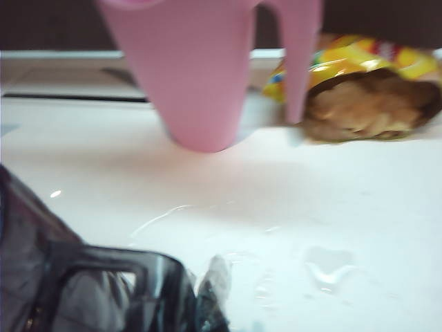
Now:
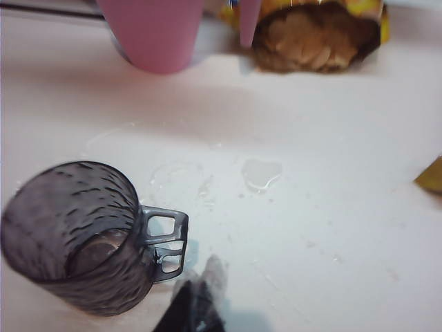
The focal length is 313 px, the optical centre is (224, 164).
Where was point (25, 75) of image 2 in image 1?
[77, 163]
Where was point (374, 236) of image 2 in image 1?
out of view
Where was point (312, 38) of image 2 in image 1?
[366, 104]
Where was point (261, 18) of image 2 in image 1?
[307, 89]
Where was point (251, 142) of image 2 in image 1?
[311, 225]
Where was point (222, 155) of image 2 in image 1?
[279, 242]
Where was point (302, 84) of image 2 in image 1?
[360, 154]
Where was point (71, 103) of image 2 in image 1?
[119, 189]
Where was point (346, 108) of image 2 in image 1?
[418, 179]
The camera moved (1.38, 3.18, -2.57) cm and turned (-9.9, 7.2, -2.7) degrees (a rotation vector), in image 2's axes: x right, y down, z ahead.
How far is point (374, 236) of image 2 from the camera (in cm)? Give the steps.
Match in image 1: out of view, so can't triangulate
Estimated depth ≈ 28.4 cm
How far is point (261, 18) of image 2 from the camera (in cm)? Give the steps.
Match in image 1: (307, 89)
Lens distortion: small
Without the rotation = (307, 89) rotated by (9.9, -7.2, 2.7) degrees = (274, 35)
Shift in y = 35 - 18 = 17 px
Pixels from centre = 35 - 164 = -129 px
Depth = (focal length · move down - pixels from centre · move ahead) / shift = (313 · 3.18 - (-129) · (-2.57)) / 17 = (995.34 - 331.53) / 17 = 663.81 / 17 = 39.0 cm
